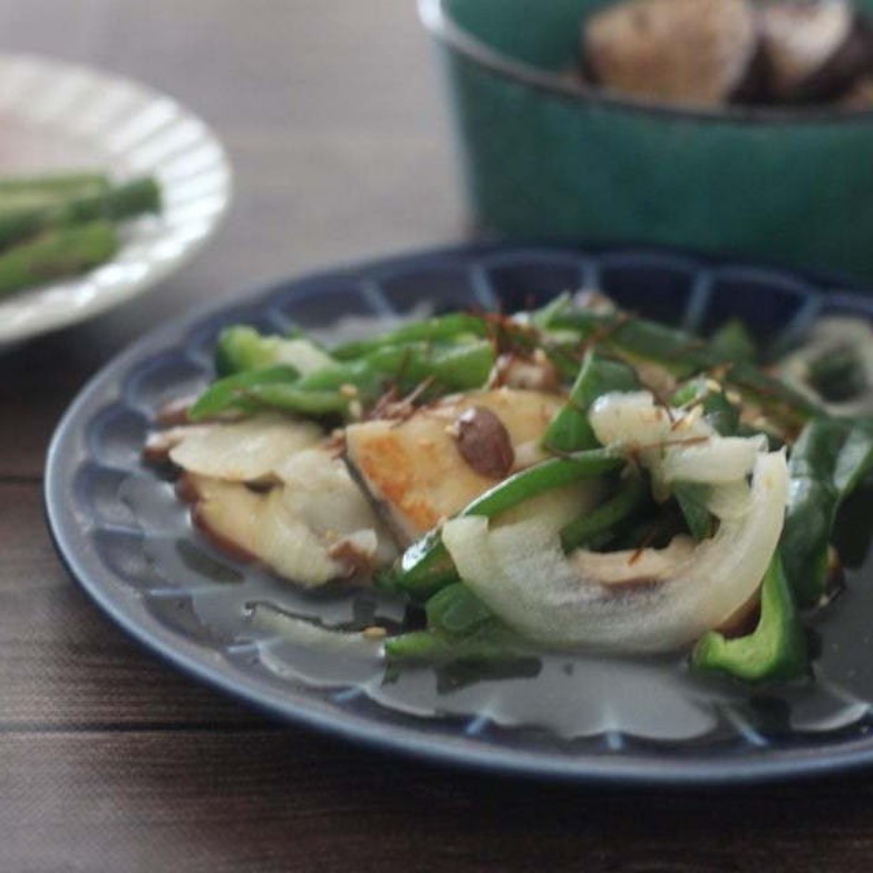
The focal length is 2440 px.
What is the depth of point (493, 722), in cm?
41.4
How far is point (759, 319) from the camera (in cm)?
55.4
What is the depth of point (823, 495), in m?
0.453
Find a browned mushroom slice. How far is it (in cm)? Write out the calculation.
Position in the image: (295, 520)
Edge pixels: (180, 493), (396, 547)
Size in the image = √((396 − 180)² + (547 − 493)²) = 223 px
Real size ≈ 4.2 cm
Depth = focal length × real size ÷ size in the image = 2440 × 4.2 ÷ 223 = 46.0 cm
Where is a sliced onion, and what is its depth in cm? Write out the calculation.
Position in the image: (606, 583)
Edge pixels: (478, 594), (770, 558)
Size in the image = √((770 − 478)² + (594 − 558)²) = 294 px
Real size ≈ 5.2 cm
Depth = focal length × real size ÷ size in the image = 2440 × 5.2 ÷ 294 = 43.2 cm
